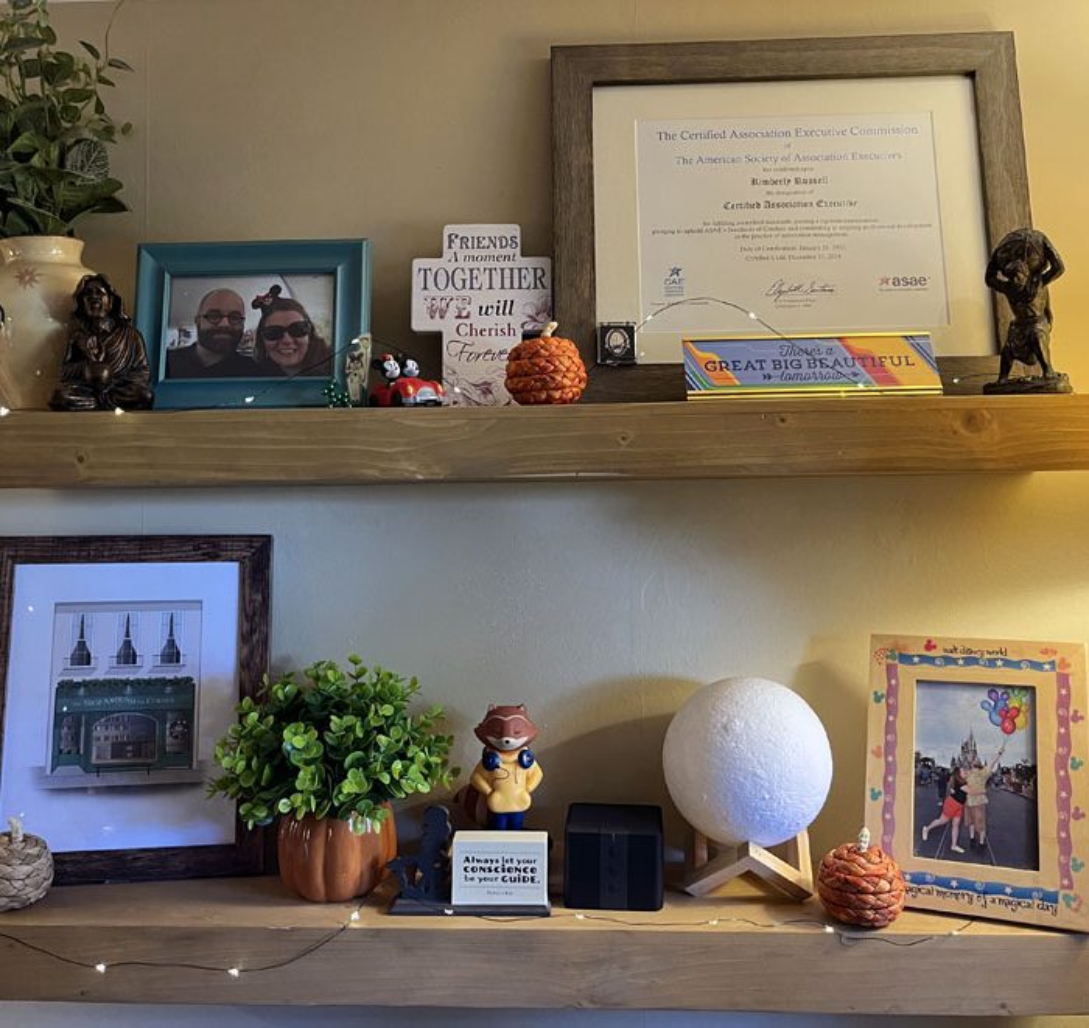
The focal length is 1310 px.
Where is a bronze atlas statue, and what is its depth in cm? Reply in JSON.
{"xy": [1027, 310], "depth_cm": 111.9}
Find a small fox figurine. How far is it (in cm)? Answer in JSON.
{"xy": [503, 769], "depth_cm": 111.5}
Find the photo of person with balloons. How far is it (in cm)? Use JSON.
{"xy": [976, 775], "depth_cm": 109.5}
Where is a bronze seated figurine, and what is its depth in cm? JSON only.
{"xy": [103, 355], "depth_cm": 112.9}
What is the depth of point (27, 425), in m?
1.109
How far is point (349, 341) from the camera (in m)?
1.193
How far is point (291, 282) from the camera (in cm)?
121.1
